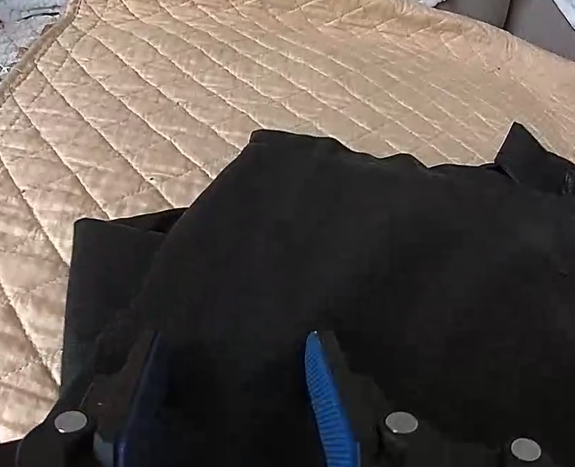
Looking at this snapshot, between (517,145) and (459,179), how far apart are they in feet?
0.31

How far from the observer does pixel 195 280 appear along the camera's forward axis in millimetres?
147

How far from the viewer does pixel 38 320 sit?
14.3 cm

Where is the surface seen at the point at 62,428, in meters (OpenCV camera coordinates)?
(-0.041, 0.037, 0.066)

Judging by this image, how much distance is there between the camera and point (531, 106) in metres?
0.40

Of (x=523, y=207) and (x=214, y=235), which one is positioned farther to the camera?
(x=523, y=207)

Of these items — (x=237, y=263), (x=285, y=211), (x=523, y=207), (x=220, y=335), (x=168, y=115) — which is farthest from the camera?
(x=168, y=115)

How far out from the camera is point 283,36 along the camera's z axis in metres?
0.37

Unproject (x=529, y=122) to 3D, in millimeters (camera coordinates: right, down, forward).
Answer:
(241, -105, 366)

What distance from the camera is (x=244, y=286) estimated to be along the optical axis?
0.15 meters

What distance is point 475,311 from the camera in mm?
154

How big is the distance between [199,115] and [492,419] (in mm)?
231

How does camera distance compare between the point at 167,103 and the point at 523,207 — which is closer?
the point at 523,207

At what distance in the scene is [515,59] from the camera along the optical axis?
442 millimetres

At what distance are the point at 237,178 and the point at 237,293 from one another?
0.06 m

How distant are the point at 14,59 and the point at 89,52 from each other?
0.259ft

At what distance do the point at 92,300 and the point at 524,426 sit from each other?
158mm

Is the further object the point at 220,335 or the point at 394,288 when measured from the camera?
the point at 394,288

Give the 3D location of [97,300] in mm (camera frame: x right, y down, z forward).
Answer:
(-66, 24, 139)

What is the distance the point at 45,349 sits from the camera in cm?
13.6

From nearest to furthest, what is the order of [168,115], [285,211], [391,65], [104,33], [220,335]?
[220,335] → [285,211] → [168,115] → [104,33] → [391,65]

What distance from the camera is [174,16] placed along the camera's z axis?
359 mm

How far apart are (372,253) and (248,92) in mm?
175
